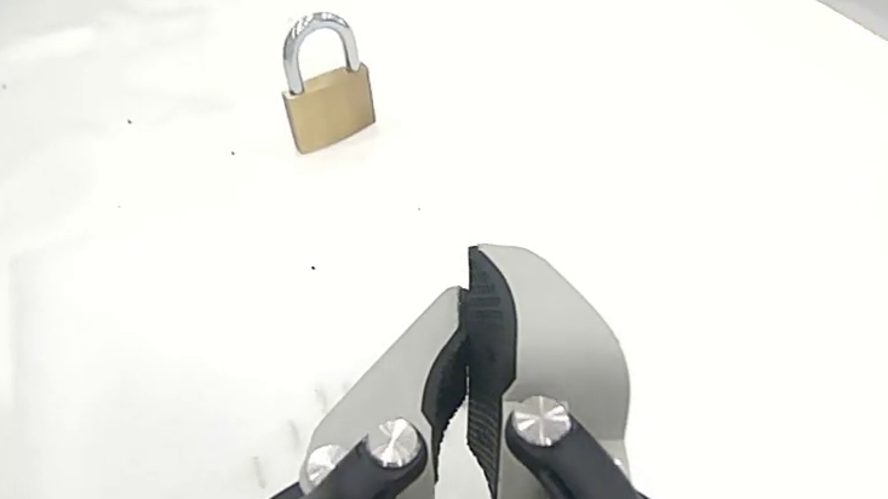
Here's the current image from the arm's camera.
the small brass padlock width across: 4.1 cm
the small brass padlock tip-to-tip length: 6.2 cm
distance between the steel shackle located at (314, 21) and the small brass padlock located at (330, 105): 4.1 cm
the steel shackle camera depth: 25.5 cm
